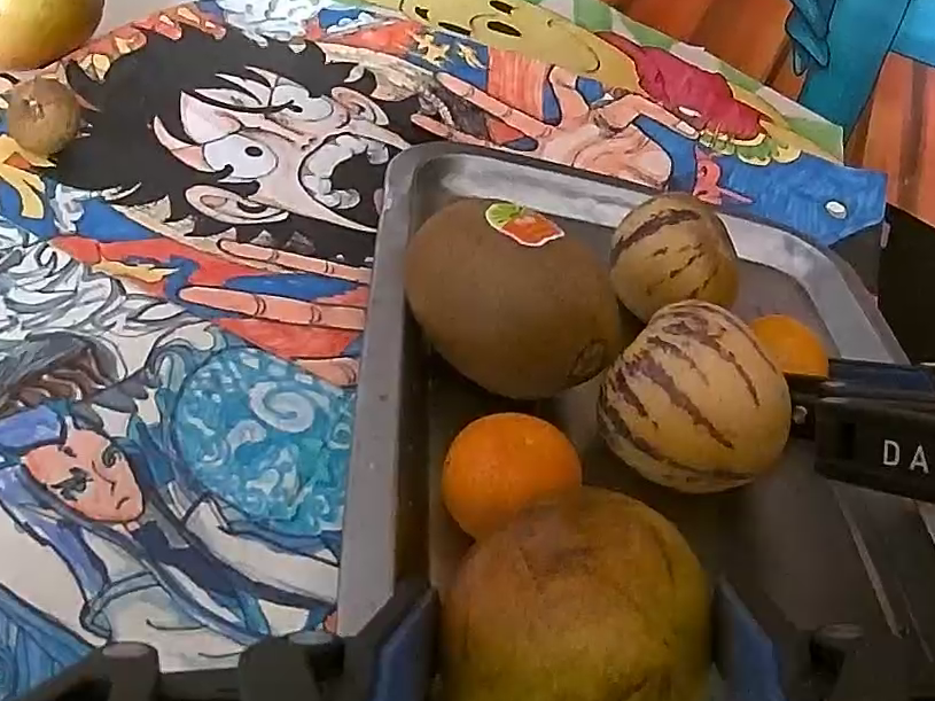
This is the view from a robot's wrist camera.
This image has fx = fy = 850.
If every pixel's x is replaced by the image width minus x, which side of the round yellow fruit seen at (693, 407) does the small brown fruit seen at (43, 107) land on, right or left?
right

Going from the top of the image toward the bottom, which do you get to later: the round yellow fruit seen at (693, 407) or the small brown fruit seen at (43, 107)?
the round yellow fruit

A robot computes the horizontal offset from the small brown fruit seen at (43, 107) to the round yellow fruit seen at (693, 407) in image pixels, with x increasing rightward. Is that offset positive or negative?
positive

